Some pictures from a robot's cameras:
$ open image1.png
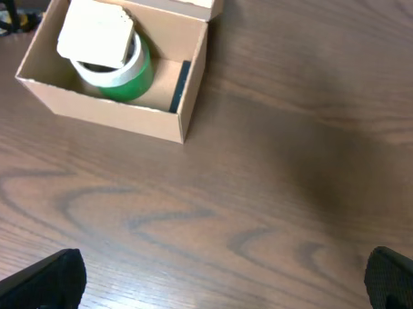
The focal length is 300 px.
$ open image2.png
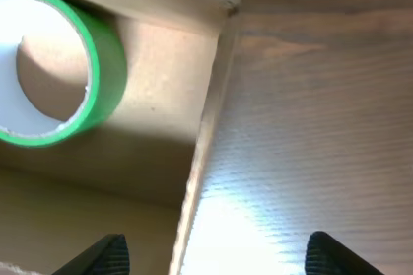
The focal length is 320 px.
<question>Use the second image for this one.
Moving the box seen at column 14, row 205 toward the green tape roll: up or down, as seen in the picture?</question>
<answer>Up.</answer>
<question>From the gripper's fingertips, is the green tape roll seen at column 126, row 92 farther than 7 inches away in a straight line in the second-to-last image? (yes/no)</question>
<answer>Yes.</answer>
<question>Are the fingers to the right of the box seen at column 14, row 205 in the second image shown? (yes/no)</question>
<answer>Yes.</answer>
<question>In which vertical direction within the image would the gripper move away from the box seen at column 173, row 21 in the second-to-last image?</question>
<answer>Down.</answer>
